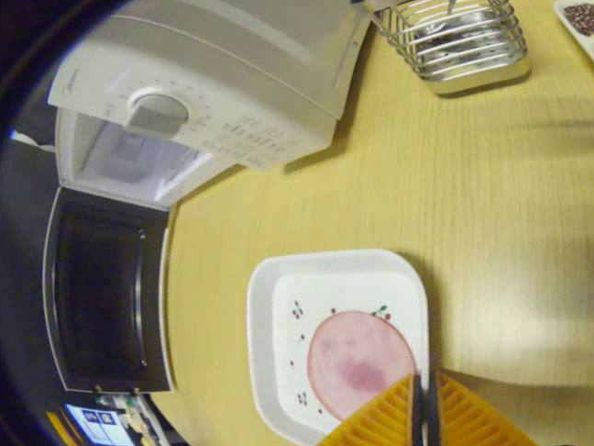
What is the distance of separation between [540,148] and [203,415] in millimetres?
522

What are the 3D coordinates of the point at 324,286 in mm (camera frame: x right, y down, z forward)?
(17, 47, 187)

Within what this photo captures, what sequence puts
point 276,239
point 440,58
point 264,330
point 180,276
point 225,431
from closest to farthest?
point 440,58 → point 264,330 → point 276,239 → point 225,431 → point 180,276

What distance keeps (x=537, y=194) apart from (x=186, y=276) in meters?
0.42

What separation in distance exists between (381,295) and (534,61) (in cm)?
20.2

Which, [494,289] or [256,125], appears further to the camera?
[256,125]

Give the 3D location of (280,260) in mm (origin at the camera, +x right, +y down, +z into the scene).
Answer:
(-13, 29, 210)

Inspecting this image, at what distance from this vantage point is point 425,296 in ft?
0.41

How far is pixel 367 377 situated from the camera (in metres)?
0.14

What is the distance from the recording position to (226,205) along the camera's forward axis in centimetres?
34.5

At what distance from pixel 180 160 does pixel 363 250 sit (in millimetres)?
348

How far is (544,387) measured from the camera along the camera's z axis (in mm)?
76

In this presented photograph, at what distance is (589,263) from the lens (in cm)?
7.8

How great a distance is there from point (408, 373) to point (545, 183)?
13.2 cm

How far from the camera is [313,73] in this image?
19.3 cm

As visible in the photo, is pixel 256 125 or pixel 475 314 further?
pixel 256 125

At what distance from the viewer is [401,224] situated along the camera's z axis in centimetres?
16.2

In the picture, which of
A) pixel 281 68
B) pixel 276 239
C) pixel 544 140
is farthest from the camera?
pixel 276 239

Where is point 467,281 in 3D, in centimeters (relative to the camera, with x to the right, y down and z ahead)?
(8.2, 3.2, 12.2)

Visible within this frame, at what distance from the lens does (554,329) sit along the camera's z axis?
8.3 centimetres

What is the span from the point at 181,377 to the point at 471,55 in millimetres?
574

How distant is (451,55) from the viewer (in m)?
0.13

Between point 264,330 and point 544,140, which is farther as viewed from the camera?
point 264,330
